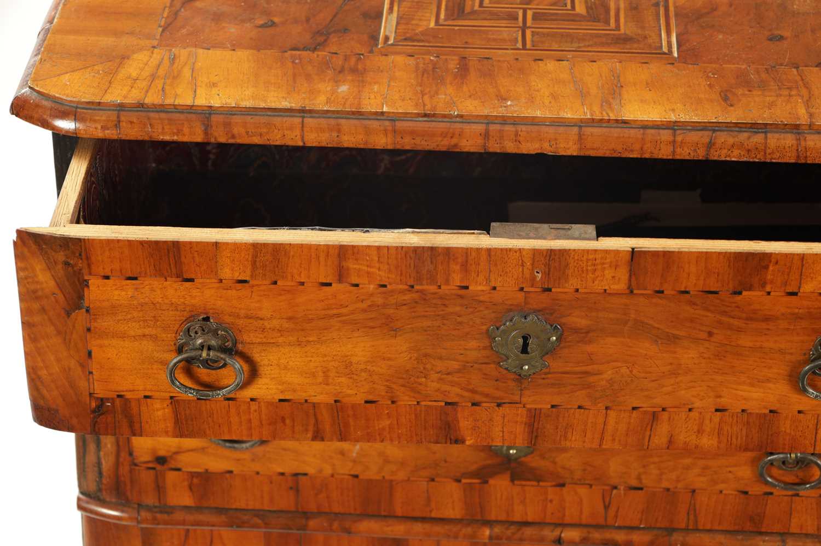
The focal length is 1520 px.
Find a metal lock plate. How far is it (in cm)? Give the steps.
Location: (525, 342)
Opposite edges: (493, 348), (561, 335)
Span in pixels = sqrt((561 - 493)**2 + (348 - 335)**2) = 69 px
True span ~ 6.4 cm
Distance = focal length * true span / span in pixels = 1520 * 6.4 / 69 = 141.0 cm
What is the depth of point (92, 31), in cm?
159.5
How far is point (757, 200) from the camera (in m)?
1.943
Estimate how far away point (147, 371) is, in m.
1.447
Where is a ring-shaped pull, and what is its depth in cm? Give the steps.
Location: (209, 357)
Opposite edges: (166, 372), (244, 375)
Span in pixels = sqrt((244 - 166)**2 + (375 - 372)**2) = 78 px
True span ~ 7.3 cm
Distance = focal length * true span / span in pixels = 1520 * 7.3 / 78 = 142.3 cm
